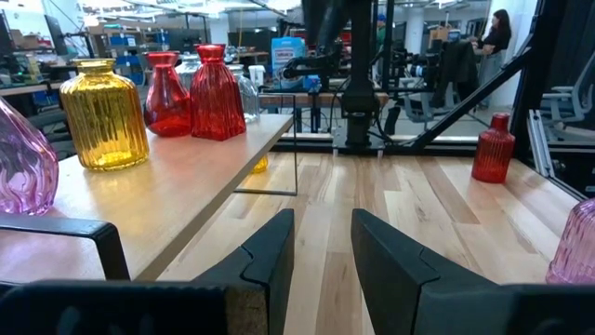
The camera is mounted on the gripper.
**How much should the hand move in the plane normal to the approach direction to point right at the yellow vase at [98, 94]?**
The gripper should go 17.8 centimetres left and 3.0 centimetres up.

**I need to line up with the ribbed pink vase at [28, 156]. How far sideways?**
My estimate is 18.3 centimetres left.

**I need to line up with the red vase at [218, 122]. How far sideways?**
My estimate is 10.9 centimetres left.

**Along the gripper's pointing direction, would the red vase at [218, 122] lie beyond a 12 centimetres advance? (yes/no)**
Yes

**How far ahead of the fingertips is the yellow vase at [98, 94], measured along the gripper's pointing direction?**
15.8 centimetres.

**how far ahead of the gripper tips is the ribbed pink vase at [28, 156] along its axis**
I'd say 8.3 centimetres.

